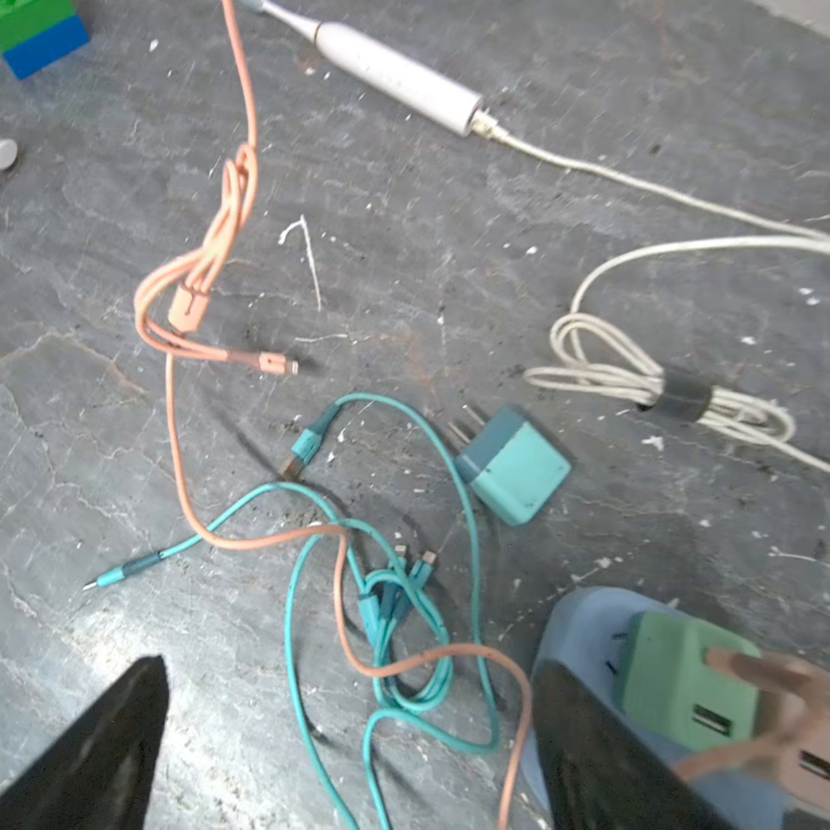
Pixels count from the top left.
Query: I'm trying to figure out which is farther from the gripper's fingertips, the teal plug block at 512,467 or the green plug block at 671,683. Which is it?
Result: The teal plug block.
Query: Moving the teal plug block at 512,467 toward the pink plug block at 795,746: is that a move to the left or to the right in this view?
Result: Right.
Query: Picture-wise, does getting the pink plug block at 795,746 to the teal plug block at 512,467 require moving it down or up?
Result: Up.
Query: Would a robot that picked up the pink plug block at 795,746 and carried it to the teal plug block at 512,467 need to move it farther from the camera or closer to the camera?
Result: Farther.
